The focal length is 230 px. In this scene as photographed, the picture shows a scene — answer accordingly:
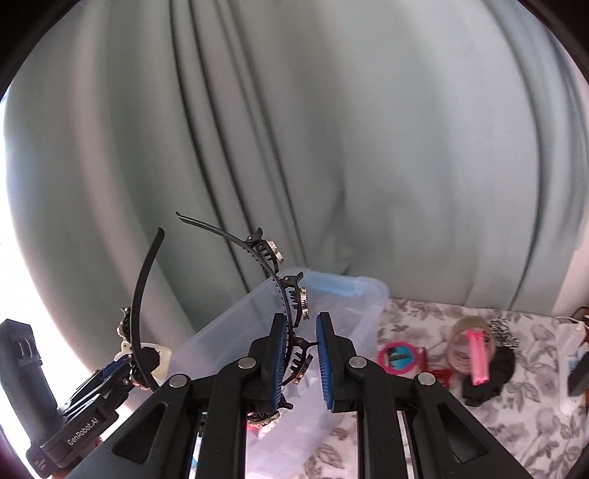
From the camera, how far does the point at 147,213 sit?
29.3 cm

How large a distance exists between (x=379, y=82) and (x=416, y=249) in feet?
0.989

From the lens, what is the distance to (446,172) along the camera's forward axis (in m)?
0.278

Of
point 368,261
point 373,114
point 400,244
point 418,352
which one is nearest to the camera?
point 373,114

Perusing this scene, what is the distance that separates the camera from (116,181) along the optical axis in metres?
0.201

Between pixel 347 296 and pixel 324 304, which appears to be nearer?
pixel 347 296

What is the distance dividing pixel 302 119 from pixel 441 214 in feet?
0.973

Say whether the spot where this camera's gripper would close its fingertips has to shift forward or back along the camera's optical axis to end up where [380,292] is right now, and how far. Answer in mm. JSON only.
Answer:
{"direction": "forward", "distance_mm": 148}

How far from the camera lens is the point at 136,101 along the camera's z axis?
22.2cm

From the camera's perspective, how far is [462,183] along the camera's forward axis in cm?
27.2

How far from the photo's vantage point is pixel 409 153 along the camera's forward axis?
0.972 feet

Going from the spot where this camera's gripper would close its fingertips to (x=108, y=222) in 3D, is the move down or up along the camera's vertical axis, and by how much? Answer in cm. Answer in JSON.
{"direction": "up", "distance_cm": 7.8}

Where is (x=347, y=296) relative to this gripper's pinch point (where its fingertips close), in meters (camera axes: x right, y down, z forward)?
(0.077, 0.024, 0.207)

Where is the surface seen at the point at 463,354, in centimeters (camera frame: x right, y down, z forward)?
(29.1, 17.1, 28.8)

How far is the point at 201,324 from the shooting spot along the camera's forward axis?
0.391 meters

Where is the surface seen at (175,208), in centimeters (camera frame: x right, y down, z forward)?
(-19.1, -7.6, 31.5)

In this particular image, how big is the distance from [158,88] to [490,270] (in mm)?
631

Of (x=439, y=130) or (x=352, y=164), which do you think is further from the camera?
(x=352, y=164)

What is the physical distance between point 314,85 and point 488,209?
1.157 ft

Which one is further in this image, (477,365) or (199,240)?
(199,240)

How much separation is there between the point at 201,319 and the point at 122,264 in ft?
0.651

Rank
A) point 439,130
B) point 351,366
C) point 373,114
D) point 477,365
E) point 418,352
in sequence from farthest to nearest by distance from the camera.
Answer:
point 418,352
point 373,114
point 439,130
point 477,365
point 351,366

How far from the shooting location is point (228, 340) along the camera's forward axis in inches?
13.03

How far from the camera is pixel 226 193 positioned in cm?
37.2

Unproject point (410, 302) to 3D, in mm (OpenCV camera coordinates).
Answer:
(250, 101, 446)

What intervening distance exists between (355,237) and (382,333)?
20.5 cm

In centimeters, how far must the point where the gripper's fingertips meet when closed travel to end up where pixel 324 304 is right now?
26.2
